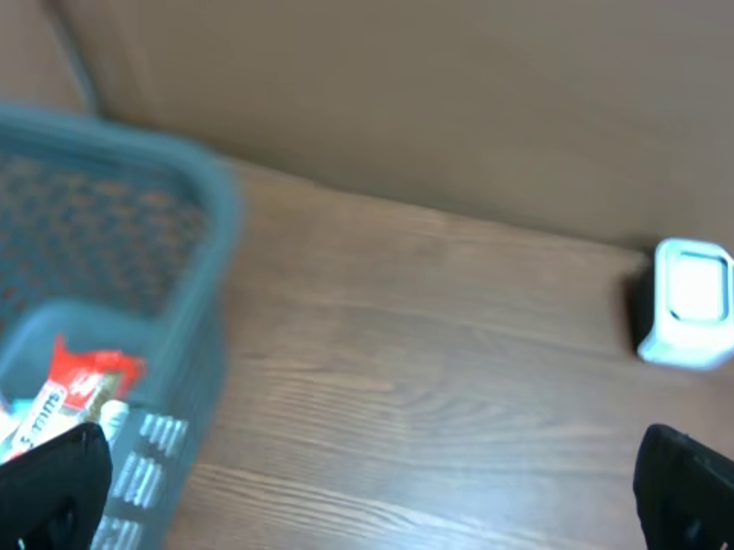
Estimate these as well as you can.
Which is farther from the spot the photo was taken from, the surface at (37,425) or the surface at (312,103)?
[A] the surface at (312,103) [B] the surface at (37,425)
A
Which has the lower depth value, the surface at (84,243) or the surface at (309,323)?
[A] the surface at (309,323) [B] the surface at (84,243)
B
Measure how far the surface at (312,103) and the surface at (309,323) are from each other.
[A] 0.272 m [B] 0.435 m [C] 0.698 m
A
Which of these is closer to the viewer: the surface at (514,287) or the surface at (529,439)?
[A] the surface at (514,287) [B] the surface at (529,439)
B
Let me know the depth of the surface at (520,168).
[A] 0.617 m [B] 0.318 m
A
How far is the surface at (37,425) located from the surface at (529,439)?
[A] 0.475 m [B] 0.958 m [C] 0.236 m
A
